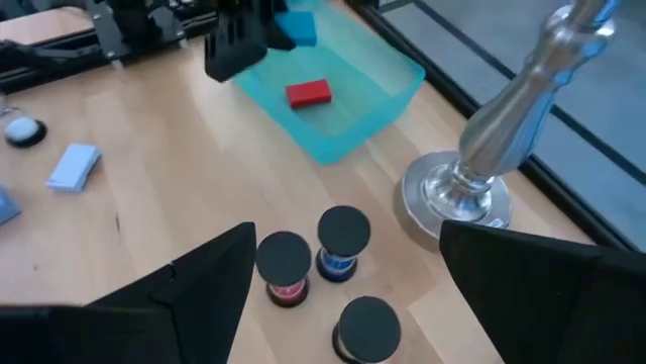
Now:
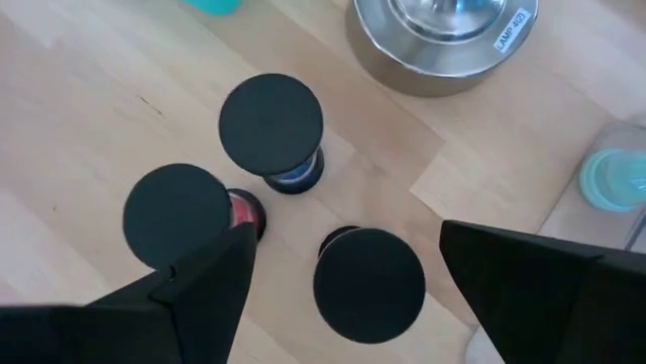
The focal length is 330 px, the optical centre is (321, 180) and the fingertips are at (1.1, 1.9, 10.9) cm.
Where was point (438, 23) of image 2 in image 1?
[448, 211]
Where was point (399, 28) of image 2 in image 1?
[424, 206]
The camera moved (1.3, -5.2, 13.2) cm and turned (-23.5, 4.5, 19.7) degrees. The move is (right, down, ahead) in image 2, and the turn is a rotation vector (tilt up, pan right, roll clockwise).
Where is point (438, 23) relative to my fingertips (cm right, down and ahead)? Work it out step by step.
Same point in image 1: (448, 211)
Lens distortion: small
Without the rotation = (448, 211) rotated by (23.5, -4.5, -19.7) degrees = (406, 32)
Shift in x = 406 - 438 = -32 px
Pixels from centre = 406 - 321 = 85 px
Depth = (focal length · move right - pixels from centre · move ahead) / shift = (330 · 1.3 - 85 · 13.2) / (-32) = (429 - 1122) / (-32) = -693 / (-32) = 21.7 cm
Right of the camera = (x - centre x) · depth / focal length = (438 - 321) · 21.7 / 330 = 7.7 cm
Down from the camera = (y - centre y) · depth / focal length = (23 - 180) · 21.7 / 330 = -10.3 cm
Offset = (right, down, depth) - fingertips = (7.7, -10.3, 21.7) - (1.1, 1.9, 10.9) = (6.6, -12.2, 10.8) cm
Between the fingers? no
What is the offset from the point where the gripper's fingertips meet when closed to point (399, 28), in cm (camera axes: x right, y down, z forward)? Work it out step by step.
Same point in image 1: (424, 206)
Lens distortion: small
Without the rotation = (424, 206) rotated by (23.5, -4.5, -19.7) degrees = (382, 35)
Shift in x = 382 - 399 = -17 px
Pixels from centre = 382 - 321 = 61 px
Depth = (focal length · move right - pixels from centre · move ahead) / shift = (330 · 1.3 - 61 · 13.2) / (-17) = (429 - 805.2) / (-17) = -376.2 / (-17) = 22.1 cm
Right of the camera = (x - centre x) · depth / focal length = (399 - 321) · 22.1 / 330 = 5.2 cm
Down from the camera = (y - centre y) · depth / focal length = (28 - 180) · 22.1 / 330 = -10.2 cm
Offset = (right, down, depth) - fingertips = (5.2, -10.2, 22.1) - (1.1, 1.9, 10.9) = (4.1, -12.1, 11.2) cm
Between the fingers? no
